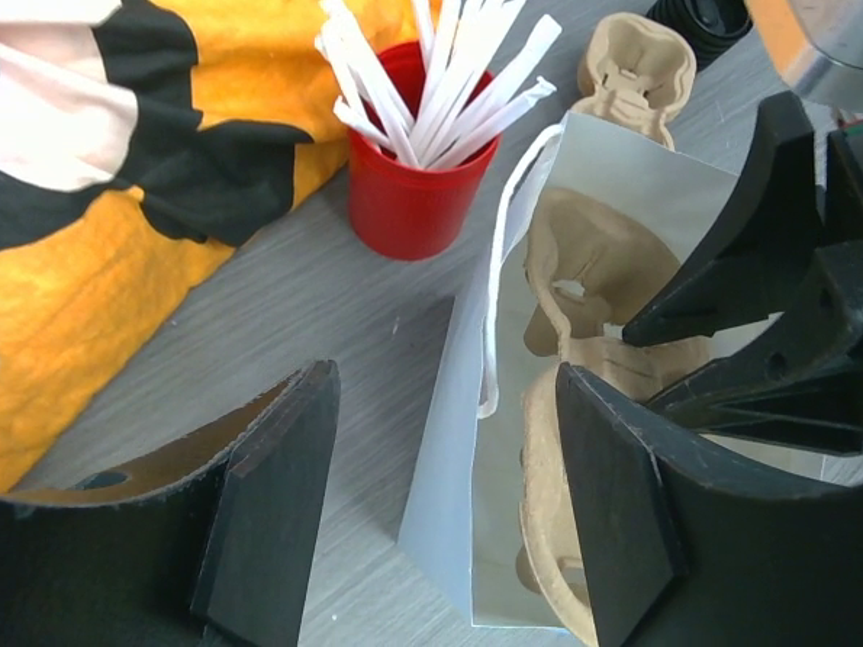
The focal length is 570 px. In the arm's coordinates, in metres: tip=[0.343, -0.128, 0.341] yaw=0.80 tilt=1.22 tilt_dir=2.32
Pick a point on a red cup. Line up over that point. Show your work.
Red cup: pixel (406, 211)
Going straight down, the gripper lands at: (387, 461)
Offset right in the image: about 0.003 m
Offset up in the image: about 0.170 m
Image right, in the arm's axes = (cos(yaw), sin(yaw)) = (cos(0.80), sin(0.80)) = (0.697, 0.717)
Image up, in the arm's axes = (-sin(yaw), cos(yaw)) = (-0.717, 0.697)
Move = offset right * image right + offset up * image up = 0.003 * (0.697, 0.717) + 0.170 * (-0.717, 0.697) = (-0.120, 0.121) m
Target = tip + move = (0.343, -0.128) + (-0.120, 0.121) = (0.223, -0.007) m
Distance to move = sqrt((-0.120)^2 + 0.121^2) = 0.170 m
Lined up to begin with (within 0.02 m)? 0.170 >= 0.02, so no
